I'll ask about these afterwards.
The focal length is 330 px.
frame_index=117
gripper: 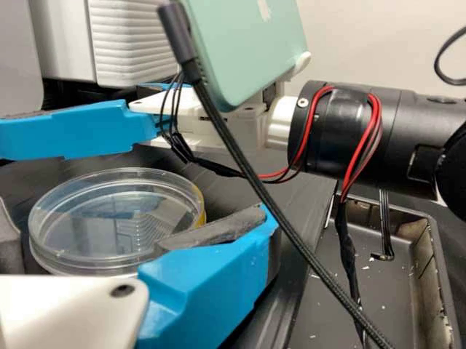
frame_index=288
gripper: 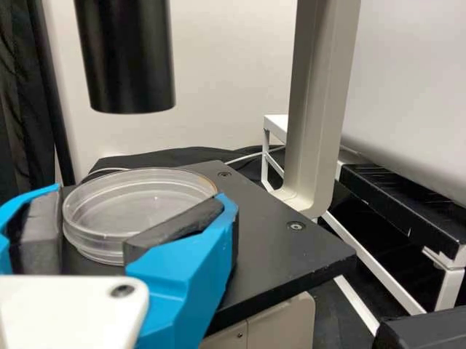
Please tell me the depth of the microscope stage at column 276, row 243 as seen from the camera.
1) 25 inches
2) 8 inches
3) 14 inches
2

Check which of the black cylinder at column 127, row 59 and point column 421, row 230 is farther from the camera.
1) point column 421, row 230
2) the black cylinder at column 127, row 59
1

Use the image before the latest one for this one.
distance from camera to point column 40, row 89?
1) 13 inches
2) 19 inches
1

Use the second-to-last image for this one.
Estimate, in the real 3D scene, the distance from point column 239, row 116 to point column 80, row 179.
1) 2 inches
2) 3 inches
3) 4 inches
3

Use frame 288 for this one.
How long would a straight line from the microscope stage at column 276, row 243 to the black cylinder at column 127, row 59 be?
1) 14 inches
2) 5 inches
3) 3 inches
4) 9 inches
2

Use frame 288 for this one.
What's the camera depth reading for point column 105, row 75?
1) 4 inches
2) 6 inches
2

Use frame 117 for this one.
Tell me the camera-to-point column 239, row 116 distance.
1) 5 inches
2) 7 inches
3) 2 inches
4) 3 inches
2

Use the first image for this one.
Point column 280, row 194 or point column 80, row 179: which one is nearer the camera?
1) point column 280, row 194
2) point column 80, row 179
2

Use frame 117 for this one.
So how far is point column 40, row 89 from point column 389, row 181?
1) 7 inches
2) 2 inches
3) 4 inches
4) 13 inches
4

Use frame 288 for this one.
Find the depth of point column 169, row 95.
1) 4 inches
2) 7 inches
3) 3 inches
2

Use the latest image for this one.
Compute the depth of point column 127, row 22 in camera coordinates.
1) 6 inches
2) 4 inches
1

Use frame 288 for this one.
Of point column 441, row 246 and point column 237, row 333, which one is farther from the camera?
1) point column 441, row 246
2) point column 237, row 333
1

